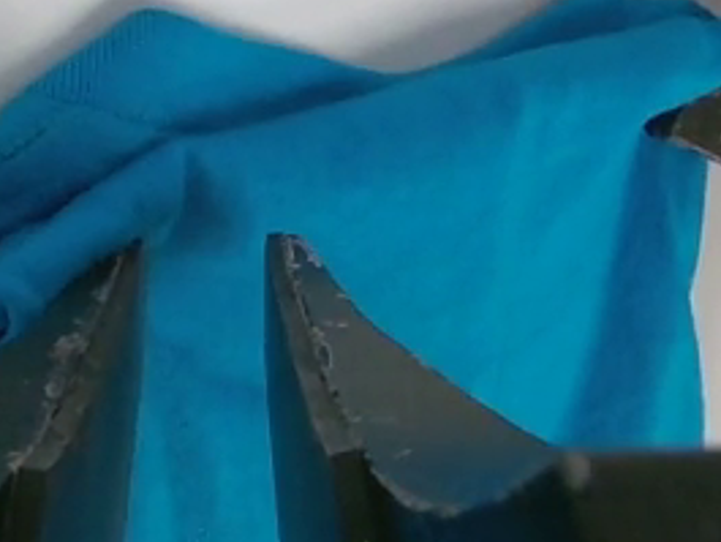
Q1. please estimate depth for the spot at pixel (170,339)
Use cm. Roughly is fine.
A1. 16

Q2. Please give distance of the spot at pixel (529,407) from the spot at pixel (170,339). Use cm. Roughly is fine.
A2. 11

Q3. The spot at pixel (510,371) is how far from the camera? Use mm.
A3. 237

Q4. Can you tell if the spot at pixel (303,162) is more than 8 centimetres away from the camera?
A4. Yes

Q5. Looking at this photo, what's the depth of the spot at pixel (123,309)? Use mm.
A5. 127

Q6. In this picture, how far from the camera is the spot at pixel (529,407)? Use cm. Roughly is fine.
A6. 25

